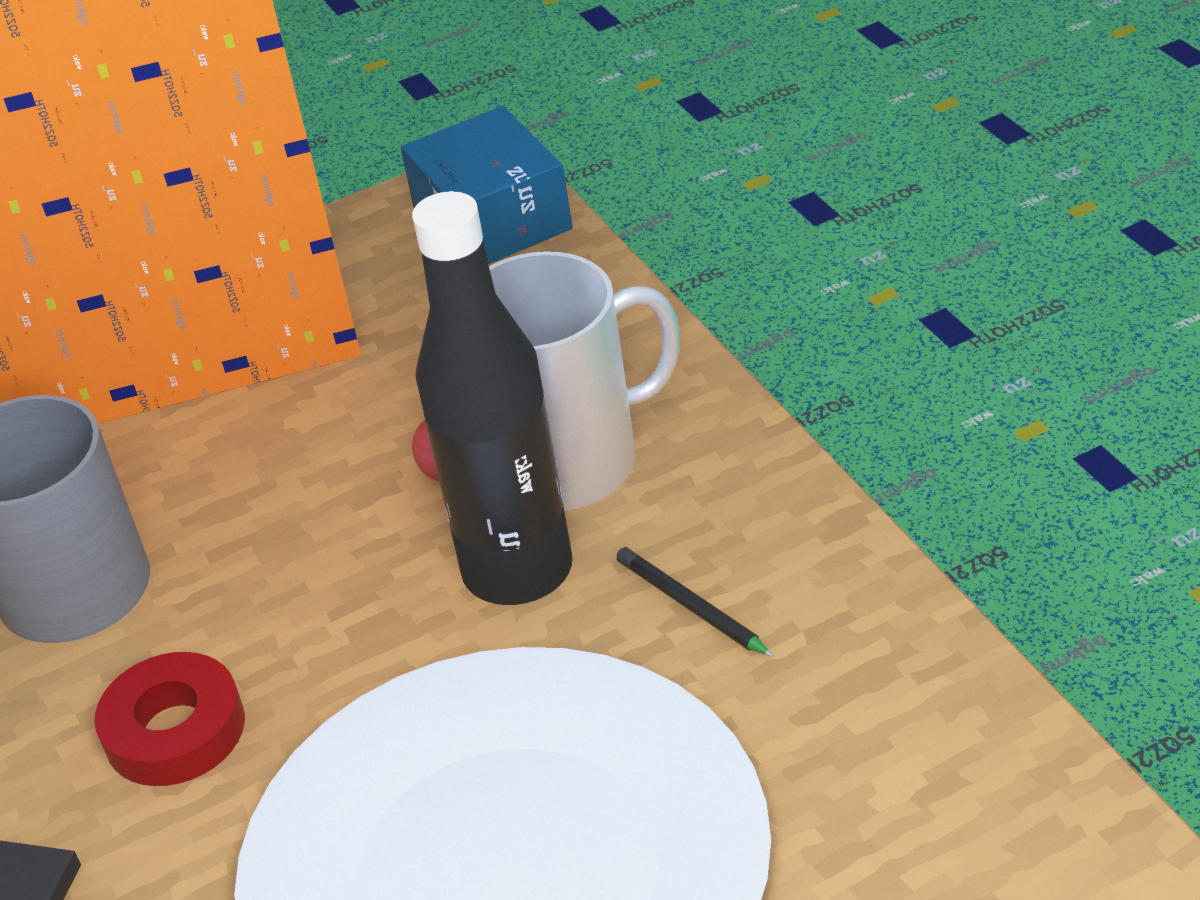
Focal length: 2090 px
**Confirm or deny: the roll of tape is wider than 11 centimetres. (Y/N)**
N

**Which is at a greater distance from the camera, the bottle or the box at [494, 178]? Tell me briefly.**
The box is deeper.

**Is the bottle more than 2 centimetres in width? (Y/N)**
Y

